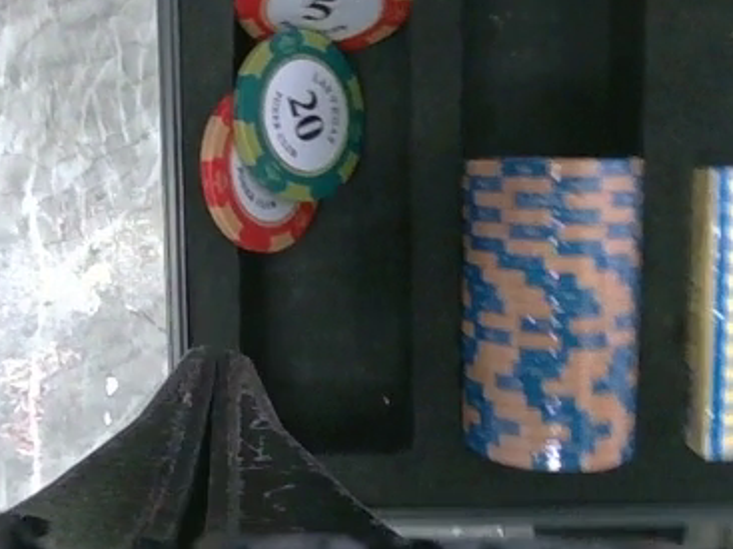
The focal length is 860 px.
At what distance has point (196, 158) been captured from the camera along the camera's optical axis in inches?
7.67

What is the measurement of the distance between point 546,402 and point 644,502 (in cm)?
4.3

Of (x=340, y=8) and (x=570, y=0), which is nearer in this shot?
(x=340, y=8)

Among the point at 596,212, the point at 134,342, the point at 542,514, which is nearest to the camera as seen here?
the point at 596,212

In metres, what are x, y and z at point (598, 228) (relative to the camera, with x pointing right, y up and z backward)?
(0.047, 0.010, -0.187)

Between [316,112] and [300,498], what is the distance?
0.134 m

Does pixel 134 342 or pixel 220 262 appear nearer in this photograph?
pixel 220 262

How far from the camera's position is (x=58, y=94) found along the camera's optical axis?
0.238m

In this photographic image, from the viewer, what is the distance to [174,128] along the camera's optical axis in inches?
7.52

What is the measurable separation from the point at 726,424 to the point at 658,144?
64 mm

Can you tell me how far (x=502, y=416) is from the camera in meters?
0.196

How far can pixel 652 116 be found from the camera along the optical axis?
0.203 meters

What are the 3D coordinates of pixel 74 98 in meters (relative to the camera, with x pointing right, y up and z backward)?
(-0.084, 0.050, -0.239)

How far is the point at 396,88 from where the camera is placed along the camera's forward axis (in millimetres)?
216

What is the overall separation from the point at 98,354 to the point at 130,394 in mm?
15

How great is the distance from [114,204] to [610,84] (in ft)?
0.448

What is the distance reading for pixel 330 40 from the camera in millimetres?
207

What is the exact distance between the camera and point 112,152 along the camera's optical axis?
242mm

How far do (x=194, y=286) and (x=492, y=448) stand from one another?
7.7 centimetres

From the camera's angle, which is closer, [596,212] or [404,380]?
[596,212]

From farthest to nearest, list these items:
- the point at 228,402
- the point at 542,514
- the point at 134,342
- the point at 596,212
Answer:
the point at 134,342 > the point at 542,514 > the point at 596,212 > the point at 228,402

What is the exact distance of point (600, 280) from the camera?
189 mm

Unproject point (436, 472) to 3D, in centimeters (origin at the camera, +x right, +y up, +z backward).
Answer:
(1.6, -4.7, -20.7)
